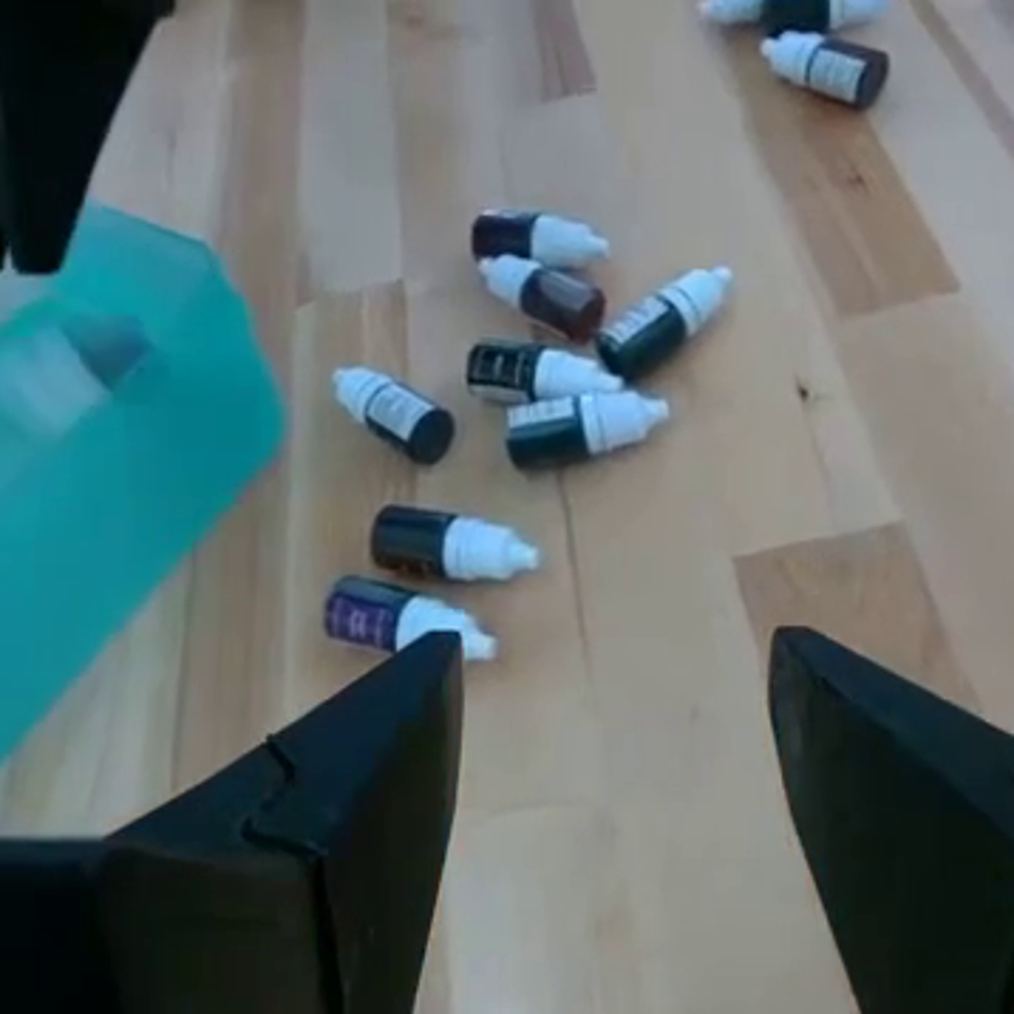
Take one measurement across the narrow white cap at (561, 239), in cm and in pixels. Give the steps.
Actual size ~ 2.5 cm
Endpoints: (531, 239), (604, 239)
Apparent size = 604 - 531 = 73 px
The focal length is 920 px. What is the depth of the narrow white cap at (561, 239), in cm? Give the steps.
Depth = focal length * actual size / apparent size = 920 * 2.5 / 73 = 31.5 cm
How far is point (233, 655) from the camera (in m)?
0.27
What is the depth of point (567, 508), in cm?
27.2
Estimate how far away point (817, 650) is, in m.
0.10
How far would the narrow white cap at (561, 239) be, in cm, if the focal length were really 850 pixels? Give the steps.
Depth = focal length * actual size / apparent size = 850 * 2.5 / 73 = 29.1 cm
